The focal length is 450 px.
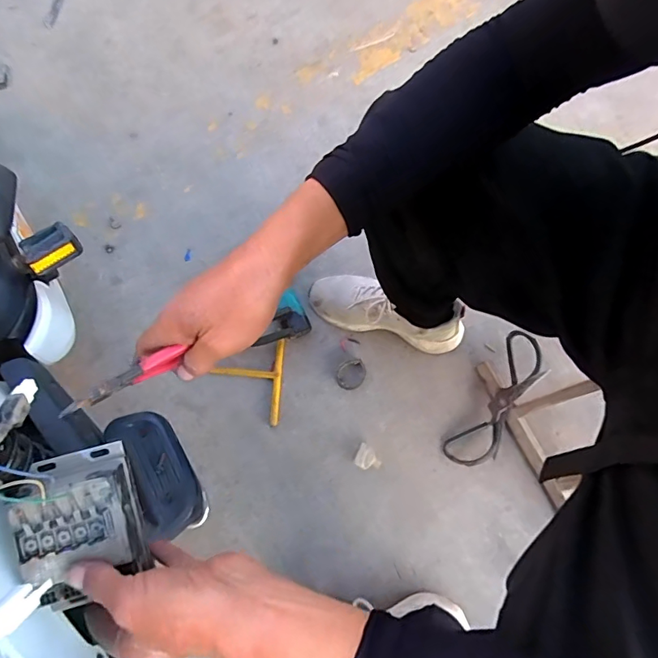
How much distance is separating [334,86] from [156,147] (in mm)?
445

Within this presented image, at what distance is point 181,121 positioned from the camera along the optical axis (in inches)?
38.58

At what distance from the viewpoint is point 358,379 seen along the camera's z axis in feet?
2.657

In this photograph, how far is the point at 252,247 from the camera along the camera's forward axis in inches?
11.84

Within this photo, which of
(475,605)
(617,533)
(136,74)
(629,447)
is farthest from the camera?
(136,74)

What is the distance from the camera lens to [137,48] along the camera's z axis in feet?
3.361

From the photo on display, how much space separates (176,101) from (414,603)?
109.9 cm

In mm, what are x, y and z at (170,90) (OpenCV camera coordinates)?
(-381, -572, 1009)

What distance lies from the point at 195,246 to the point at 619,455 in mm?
761

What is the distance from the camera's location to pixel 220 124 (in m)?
0.980

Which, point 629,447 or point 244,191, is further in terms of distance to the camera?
point 244,191

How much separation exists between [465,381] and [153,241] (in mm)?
658

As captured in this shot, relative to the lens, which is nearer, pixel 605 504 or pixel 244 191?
pixel 605 504

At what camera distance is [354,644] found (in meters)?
0.270

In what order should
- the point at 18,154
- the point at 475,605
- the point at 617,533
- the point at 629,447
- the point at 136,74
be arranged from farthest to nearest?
the point at 136,74 > the point at 18,154 > the point at 475,605 > the point at 629,447 > the point at 617,533

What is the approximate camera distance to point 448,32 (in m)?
1.131

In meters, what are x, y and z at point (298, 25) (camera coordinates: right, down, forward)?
(-0.080, -0.760, 1.078)

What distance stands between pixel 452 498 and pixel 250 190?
692mm

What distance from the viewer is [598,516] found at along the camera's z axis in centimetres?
38.4

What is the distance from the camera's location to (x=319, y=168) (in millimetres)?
327

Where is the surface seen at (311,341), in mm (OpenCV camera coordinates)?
(-37, 19, 840)

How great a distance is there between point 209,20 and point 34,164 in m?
0.558

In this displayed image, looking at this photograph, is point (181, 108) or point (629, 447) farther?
point (181, 108)
